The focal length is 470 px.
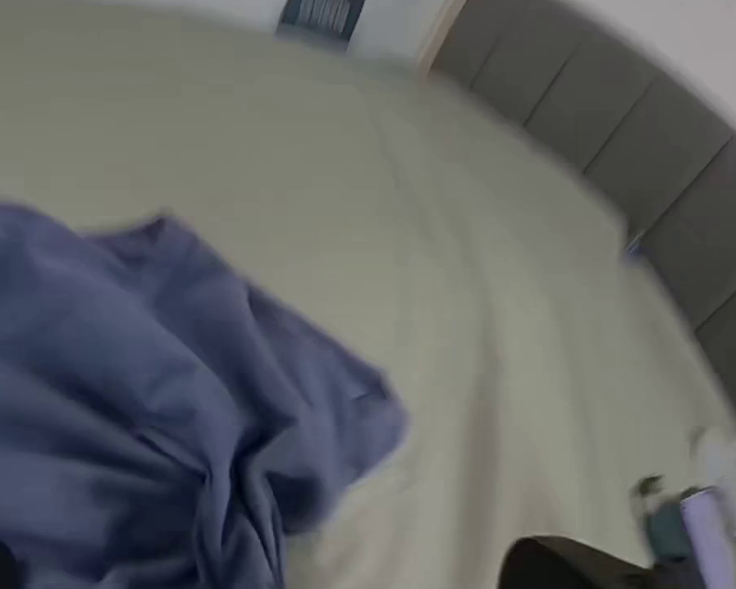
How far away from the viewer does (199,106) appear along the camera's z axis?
1.296ft

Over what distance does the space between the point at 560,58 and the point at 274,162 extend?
0.680m

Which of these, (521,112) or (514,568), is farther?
(521,112)

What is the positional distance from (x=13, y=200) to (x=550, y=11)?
37.28 inches

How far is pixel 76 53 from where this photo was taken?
14.72 inches

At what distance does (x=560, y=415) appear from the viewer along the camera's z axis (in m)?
0.343

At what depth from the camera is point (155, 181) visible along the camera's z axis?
11.34 inches

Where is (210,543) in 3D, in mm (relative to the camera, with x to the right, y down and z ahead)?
(-52, 88, 141)

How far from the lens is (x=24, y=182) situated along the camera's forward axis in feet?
0.742

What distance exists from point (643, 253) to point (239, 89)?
62.2cm

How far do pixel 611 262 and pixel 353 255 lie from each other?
45.0 cm

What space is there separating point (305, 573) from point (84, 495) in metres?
0.097

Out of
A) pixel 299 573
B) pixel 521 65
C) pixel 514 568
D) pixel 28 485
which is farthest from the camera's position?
pixel 521 65

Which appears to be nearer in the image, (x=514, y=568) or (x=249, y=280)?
(x=514, y=568)

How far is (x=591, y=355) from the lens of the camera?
43.0 centimetres

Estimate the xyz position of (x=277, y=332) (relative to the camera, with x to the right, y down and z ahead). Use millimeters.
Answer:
(-44, 19, 224)

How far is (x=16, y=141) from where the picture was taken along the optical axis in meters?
0.246

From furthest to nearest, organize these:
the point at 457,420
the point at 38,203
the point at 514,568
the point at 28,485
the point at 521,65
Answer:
the point at 521,65 → the point at 457,420 → the point at 38,203 → the point at 28,485 → the point at 514,568

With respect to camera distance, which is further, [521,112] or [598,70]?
[521,112]

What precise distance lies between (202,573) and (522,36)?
100.2 cm

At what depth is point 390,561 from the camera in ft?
0.643

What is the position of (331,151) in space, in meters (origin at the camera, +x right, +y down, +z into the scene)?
(-0.032, -0.141, 0.447)

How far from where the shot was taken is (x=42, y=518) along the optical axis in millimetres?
117
